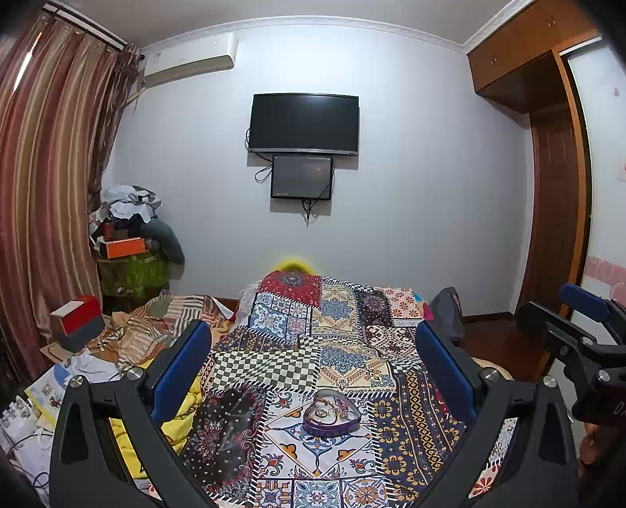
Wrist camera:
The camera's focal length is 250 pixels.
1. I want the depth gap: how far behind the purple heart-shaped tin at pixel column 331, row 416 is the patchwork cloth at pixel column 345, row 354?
Approximately 0.20 metres.
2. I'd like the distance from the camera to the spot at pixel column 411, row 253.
1.71 metres from the camera.
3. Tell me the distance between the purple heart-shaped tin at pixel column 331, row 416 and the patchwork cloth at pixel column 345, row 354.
Around 0.21 metres.
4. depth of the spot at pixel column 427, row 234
The depth is 1.67 metres.
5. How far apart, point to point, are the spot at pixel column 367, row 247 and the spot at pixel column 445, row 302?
approx 0.73 metres
